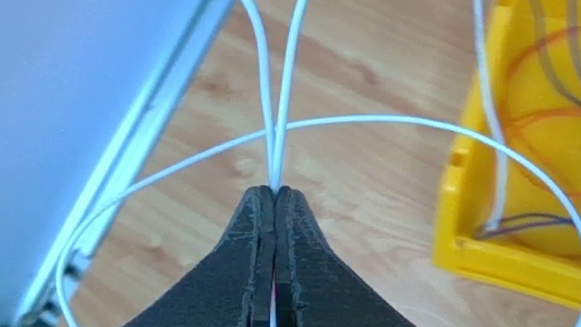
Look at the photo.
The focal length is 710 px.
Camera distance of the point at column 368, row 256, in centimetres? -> 44.6 centimetres.
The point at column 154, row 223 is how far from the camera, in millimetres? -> 489 millimetres.
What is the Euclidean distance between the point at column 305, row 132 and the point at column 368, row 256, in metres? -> 0.091 metres.
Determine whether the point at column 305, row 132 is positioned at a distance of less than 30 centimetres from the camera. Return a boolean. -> False
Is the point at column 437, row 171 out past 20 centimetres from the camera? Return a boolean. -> True
